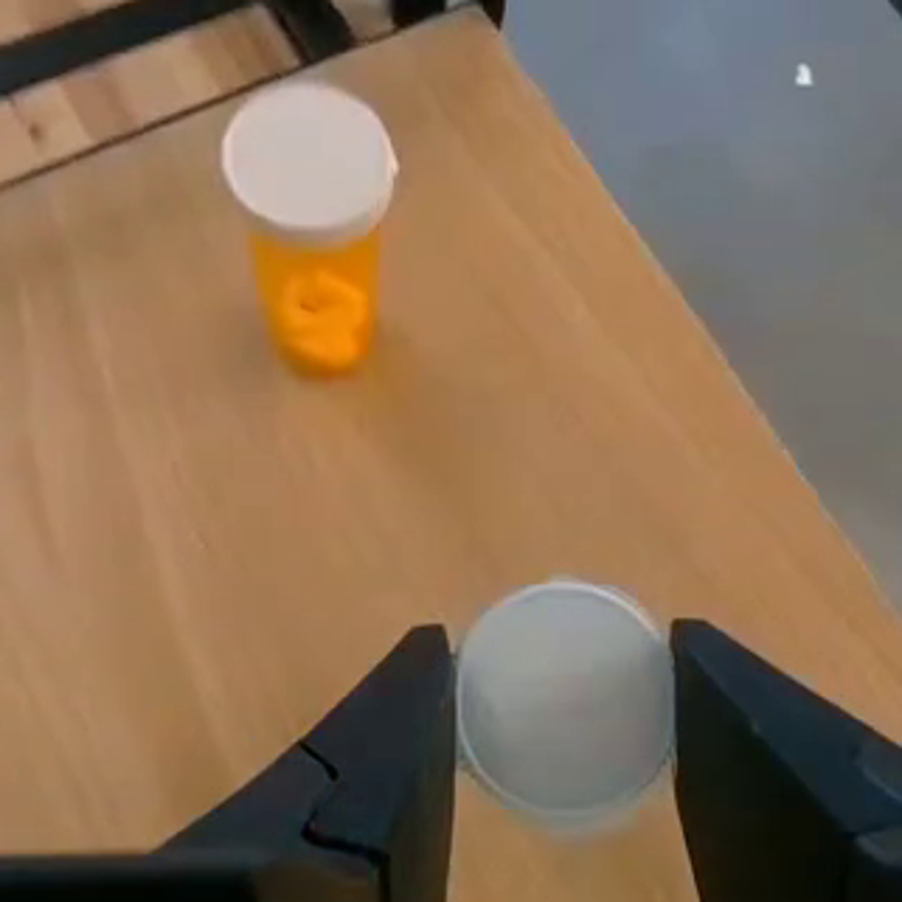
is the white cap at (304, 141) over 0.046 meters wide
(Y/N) N
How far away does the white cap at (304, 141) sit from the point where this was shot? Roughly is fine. 0.14 meters
